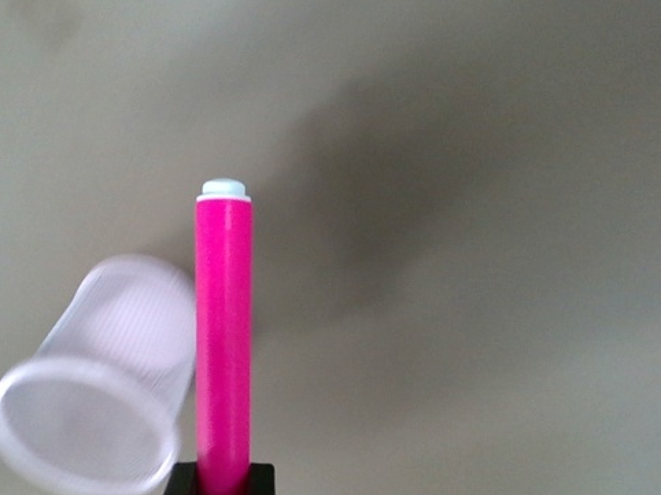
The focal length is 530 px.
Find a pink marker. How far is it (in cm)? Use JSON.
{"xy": [225, 211], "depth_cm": 12.8}
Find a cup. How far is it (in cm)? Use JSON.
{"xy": [81, 417], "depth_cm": 29.8}
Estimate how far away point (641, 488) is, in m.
0.360
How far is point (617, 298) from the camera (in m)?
0.279
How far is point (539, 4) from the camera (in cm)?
20.8
